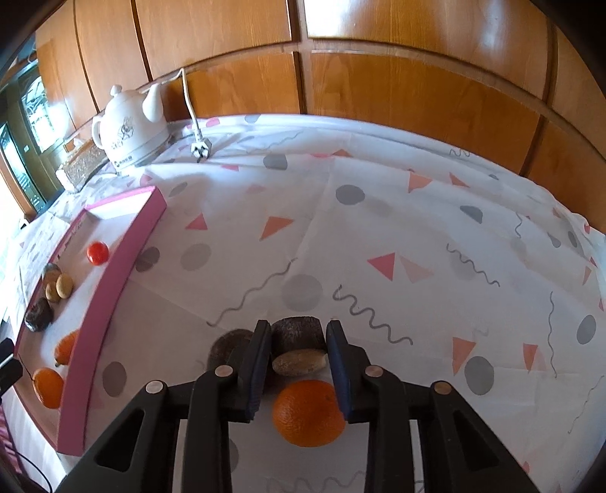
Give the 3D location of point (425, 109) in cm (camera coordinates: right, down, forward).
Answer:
(18.6, -22.6, 24.5)

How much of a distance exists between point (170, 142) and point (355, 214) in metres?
0.437

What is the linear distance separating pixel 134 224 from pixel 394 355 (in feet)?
0.847

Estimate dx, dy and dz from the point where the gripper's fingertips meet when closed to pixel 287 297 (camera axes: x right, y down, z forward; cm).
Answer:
(-0.9, -1.2, 4.2)

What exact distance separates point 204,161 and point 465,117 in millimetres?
388

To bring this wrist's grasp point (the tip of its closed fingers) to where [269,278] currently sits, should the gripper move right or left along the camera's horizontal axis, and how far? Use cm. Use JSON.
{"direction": "left", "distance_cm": 2.3}

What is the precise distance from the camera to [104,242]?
0.226 metres

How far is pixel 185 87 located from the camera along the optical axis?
25.4cm

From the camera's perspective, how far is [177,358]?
0.473 feet

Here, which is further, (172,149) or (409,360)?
(172,149)

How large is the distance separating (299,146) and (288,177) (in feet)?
0.262

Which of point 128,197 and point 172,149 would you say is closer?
point 128,197

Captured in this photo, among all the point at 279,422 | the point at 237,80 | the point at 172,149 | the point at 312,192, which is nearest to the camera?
the point at 279,422

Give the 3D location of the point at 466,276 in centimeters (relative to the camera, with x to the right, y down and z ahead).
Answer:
(15.0, 1.0, 16.7)

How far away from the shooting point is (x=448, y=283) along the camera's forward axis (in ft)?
0.545

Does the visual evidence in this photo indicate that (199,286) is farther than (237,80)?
No

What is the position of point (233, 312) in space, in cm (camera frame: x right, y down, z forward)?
(-4.8, 3.5, 16.6)

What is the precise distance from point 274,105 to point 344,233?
295 millimetres

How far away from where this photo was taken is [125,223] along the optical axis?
24.0 cm

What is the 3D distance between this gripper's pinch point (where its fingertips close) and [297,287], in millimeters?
51

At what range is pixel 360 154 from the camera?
276 millimetres

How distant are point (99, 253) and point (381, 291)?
287 millimetres

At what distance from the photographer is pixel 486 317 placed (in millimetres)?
142

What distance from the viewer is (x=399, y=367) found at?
0.133m

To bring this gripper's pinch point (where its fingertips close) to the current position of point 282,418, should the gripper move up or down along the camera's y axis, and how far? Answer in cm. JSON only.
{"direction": "down", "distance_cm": 4.0}

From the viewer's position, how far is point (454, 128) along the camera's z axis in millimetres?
243

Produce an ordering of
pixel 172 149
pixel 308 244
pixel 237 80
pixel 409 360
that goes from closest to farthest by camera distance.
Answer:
pixel 409 360 → pixel 308 244 → pixel 237 80 → pixel 172 149
